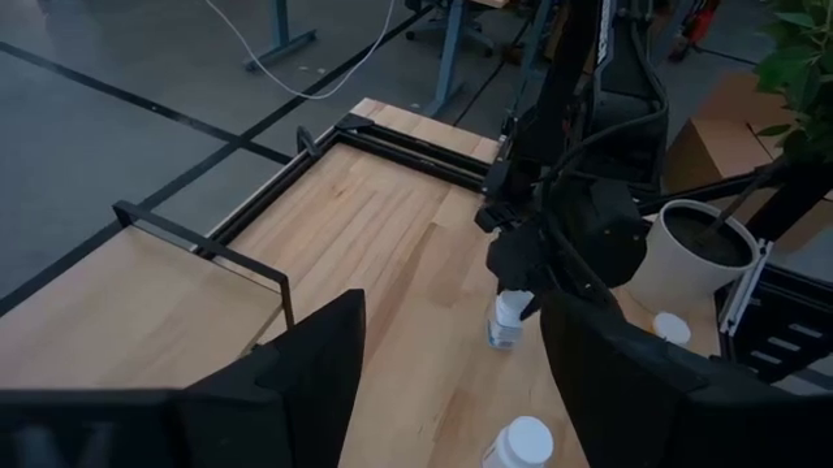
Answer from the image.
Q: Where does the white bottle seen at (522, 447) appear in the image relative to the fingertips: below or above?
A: Below.
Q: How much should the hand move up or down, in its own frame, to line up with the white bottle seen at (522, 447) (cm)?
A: Down: 26.3 centimetres.
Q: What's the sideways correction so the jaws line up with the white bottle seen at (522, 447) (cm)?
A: Right: 8.5 centimetres.
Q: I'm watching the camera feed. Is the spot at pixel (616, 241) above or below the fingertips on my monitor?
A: Above.
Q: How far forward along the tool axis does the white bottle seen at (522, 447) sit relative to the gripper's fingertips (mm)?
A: 205 millimetres.
